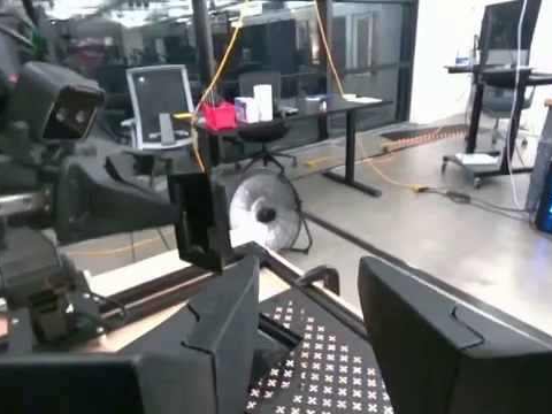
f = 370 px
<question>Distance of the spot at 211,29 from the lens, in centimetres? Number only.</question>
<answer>360</answer>
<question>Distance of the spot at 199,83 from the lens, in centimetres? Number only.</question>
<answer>362</answer>
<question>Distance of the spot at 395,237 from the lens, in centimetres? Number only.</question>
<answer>263</answer>
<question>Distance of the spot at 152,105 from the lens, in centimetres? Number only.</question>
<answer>316</answer>
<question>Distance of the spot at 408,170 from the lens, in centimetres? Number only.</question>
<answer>390</answer>
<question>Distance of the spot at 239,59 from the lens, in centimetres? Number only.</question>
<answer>380</answer>
